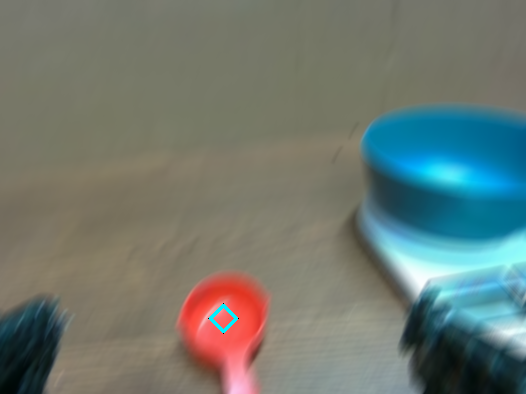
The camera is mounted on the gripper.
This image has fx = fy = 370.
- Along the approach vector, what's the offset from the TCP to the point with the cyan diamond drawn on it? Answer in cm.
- 15.1 centimeters
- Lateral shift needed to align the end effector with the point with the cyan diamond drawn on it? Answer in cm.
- left 1.1 centimeters
